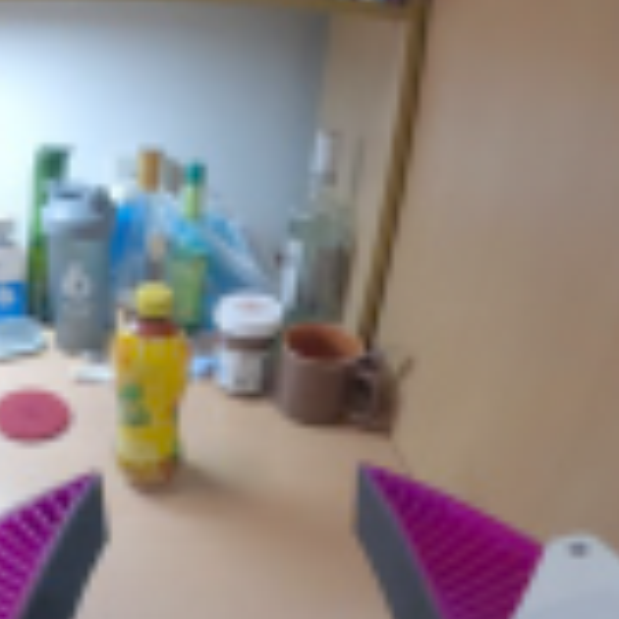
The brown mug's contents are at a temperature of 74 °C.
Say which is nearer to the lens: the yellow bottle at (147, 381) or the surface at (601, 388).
surface at (601, 388)
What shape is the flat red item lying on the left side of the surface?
Round, like a disc
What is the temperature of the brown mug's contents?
74 °C
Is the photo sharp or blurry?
Blurry
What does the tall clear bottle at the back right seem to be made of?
It seems to be made of glass.
